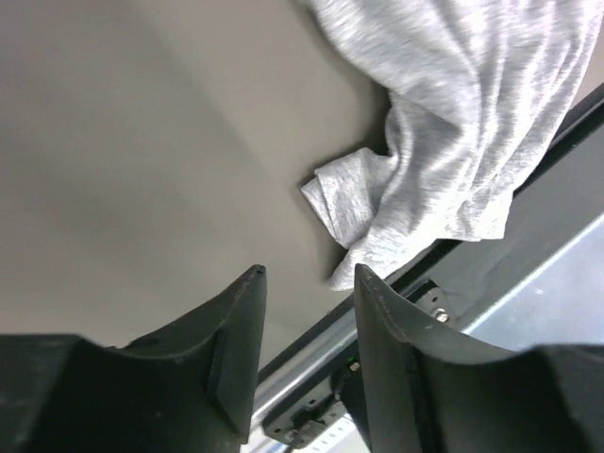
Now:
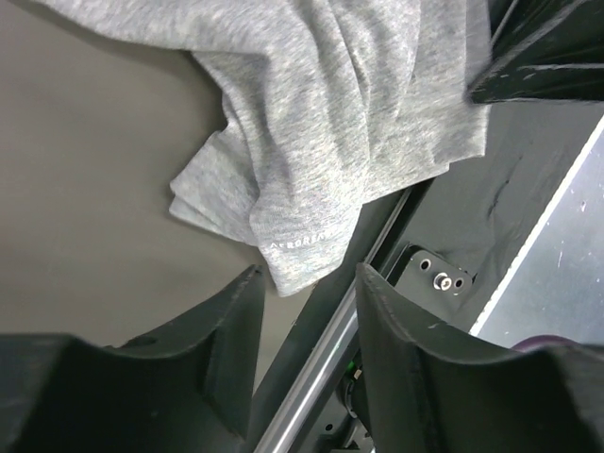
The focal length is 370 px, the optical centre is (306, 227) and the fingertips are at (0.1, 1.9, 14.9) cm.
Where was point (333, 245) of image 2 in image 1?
[392, 266]
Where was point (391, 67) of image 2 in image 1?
[497, 156]
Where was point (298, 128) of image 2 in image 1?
[444, 184]
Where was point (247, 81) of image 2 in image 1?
[417, 130]
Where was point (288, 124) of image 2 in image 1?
[436, 177]
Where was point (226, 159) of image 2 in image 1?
[364, 174]
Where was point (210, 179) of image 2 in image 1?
[352, 184]
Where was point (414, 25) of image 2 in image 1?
[525, 132]
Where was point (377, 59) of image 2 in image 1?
[491, 146]
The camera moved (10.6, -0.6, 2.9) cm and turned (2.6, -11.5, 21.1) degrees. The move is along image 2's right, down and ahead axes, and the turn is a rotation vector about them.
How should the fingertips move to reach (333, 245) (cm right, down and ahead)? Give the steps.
In image 1: (392, 266)
Lens distortion: small
With the camera's turn undone = (392, 266) rotated by (-2.6, 11.5, -21.1) degrees = (487, 236)
Disparity in x = 487 - 333 = 154 px
Pixels from centre = 487 - 306 = 181 px
Depth = (focal length × move right - pixels from centre × move ahead) / disparity = (370 × 10.6 - 181 × 2.9) / 154 = (3922 - 524.9) / 154 = 3397.1 / 154 = 22.1 cm
Right of the camera = (x - centre x) × depth / focal length = (333 - 306) × 22.1 / 370 = 1.6 cm
Down from the camera = (y - centre y) × depth / focal length = (245 - 227) × 22.1 / 370 = 1.1 cm
From the fingertips = (right, down, depth) - fingertips = (1.6, 1.1, 22.1) - (0.1, 1.9, 14.9) = (1.5, -0.8, 7.2) cm
Between the fingers? no
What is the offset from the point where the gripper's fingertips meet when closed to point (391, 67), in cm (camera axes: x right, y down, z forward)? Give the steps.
In image 1: (497, 156)
Lens distortion: small
With the camera's turn undone = (497, 156) rotated by (-2.6, 11.5, -21.1) degrees = (556, 80)
Disparity in x = 556 - 391 = 165 px
Pixels from centre = 556 - 306 = 250 px
Depth = (focal length × move right - pixels from centre × move ahead) / disparity = (370 × 10.6 - 250 × 2.9) / 165 = (3922 - 725) / 165 = 3197 / 165 = 19.4 cm
Right of the camera = (x - centre x) × depth / focal length = (391 - 306) × 19.4 / 370 = 4.5 cm
Down from the camera = (y - centre y) × depth / focal length = (67 - 227) × 19.4 / 370 = -8.4 cm
From the fingertips = (right, down, depth) - fingertips = (4.5, -8.4, 19.4) - (0.1, 1.9, 14.9) = (4.4, -10.3, 4.5) cm
Between the fingers? no
